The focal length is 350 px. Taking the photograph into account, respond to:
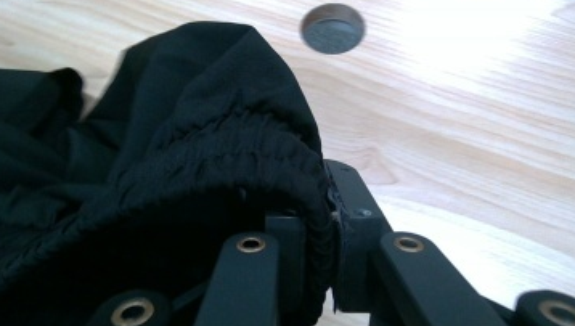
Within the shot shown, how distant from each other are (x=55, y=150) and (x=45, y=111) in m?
0.034

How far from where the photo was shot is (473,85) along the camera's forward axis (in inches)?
9.60

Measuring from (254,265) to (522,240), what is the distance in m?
0.202

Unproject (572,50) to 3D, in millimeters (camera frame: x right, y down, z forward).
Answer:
(198, -78, 247)

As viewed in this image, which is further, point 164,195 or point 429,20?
point 429,20

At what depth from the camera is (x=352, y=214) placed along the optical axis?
8.0cm

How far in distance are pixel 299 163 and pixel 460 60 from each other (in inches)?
8.53

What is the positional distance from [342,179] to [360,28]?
0.208 meters

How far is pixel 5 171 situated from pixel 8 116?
46 mm

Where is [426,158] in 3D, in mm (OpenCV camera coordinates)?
(90, -3, 228)

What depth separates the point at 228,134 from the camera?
0.091 m

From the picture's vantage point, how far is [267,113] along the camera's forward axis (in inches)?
3.97

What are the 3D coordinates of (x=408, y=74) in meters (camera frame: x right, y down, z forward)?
(0.087, -0.063, 0.252)

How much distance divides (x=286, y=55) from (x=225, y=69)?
0.509 ft

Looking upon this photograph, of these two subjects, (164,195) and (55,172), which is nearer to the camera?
(164,195)

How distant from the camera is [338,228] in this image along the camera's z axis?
0.082m

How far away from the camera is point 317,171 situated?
0.293 feet

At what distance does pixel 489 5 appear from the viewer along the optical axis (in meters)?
0.267

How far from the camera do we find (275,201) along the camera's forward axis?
0.084 metres

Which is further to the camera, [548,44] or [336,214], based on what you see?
[548,44]

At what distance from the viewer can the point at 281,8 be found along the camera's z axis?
0.284 m
